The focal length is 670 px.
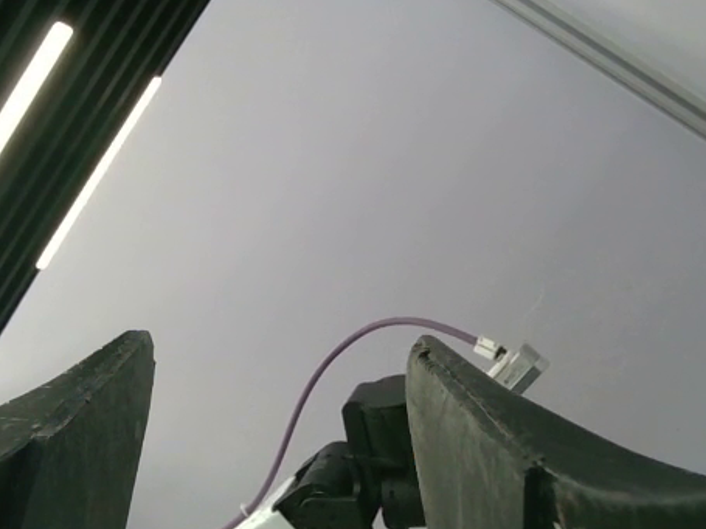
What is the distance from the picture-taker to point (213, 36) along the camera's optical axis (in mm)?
960

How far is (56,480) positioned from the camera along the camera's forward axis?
8.5 cm

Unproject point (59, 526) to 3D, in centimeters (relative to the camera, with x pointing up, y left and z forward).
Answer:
(-3.5, 3.9, 8.6)

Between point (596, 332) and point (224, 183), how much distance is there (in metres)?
0.556

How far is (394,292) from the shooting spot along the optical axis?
0.957 metres

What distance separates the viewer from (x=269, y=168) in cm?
96.6

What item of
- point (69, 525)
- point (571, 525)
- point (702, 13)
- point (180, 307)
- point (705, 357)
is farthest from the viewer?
point (180, 307)

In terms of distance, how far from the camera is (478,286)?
942mm

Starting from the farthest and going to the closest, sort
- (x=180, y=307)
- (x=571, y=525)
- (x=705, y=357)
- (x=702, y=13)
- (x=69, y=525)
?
(x=180, y=307)
(x=705, y=357)
(x=702, y=13)
(x=69, y=525)
(x=571, y=525)

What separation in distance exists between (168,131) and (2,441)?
0.954 metres

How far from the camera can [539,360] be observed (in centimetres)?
51.9

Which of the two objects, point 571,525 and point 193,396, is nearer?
point 571,525

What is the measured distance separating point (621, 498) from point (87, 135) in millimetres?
3226

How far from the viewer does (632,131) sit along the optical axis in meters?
0.901

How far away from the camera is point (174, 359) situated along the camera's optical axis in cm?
100.3

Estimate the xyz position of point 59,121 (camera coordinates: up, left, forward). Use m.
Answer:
(0.612, 1.258, 2.764)

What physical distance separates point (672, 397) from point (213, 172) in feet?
2.294

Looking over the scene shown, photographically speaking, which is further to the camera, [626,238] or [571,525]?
[626,238]

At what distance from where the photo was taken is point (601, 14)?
0.826 m

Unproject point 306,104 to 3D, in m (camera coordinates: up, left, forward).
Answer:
(0.227, 0.068, 0.953)

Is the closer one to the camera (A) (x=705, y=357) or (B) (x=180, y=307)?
(A) (x=705, y=357)

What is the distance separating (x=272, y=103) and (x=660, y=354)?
24.66 inches

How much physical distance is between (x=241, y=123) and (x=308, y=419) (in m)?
0.443
